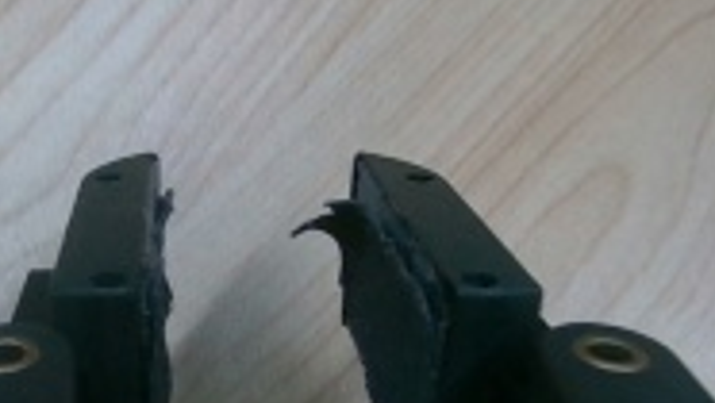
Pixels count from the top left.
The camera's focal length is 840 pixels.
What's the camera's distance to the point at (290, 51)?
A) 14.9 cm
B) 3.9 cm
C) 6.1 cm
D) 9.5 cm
A)
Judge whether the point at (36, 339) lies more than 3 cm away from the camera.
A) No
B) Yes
B)
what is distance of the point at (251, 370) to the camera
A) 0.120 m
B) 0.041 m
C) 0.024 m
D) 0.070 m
A)
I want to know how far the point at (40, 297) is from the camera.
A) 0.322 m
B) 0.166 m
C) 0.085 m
C)
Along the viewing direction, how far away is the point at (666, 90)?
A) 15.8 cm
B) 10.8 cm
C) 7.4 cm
A)
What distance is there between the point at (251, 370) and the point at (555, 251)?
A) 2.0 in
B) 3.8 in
A)
